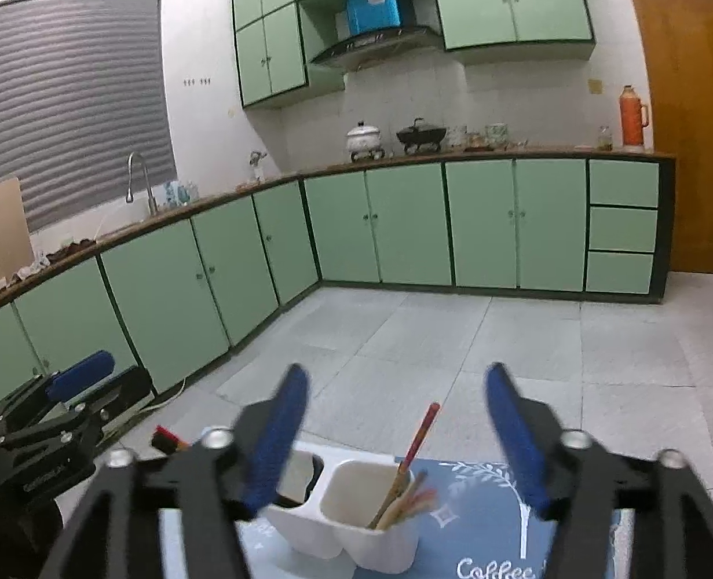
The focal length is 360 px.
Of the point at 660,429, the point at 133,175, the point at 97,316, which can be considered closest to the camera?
the point at 660,429

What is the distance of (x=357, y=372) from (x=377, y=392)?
17.1 cm

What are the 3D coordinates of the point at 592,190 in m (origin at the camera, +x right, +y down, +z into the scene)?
(1.097, -0.470, 1.351)

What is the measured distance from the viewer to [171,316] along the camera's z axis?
4.827 ft

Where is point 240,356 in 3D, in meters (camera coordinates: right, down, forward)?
(-0.609, 0.349, 1.766)

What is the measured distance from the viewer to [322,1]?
179.1cm

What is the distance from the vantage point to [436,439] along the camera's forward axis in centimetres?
105.7

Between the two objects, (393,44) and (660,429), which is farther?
(393,44)

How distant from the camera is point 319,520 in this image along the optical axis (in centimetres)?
24.1

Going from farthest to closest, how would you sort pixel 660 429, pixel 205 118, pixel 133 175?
pixel 205 118 → pixel 133 175 → pixel 660 429

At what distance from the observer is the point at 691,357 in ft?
3.17

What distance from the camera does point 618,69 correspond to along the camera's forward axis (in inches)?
53.25

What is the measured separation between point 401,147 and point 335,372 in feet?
5.30

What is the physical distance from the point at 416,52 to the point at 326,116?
854 millimetres

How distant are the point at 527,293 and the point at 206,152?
2.20 m

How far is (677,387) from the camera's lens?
87.5 centimetres

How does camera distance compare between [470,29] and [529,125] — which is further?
[529,125]

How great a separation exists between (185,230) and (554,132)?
82.91 inches

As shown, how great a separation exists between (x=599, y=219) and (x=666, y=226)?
37.5 cm

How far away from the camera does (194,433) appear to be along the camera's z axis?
125.4 cm

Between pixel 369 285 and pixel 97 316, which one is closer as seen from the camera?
pixel 97 316

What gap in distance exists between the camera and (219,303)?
169.5 cm

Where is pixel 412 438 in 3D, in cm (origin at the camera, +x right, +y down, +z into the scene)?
(17.5, 49.0, 108.8)
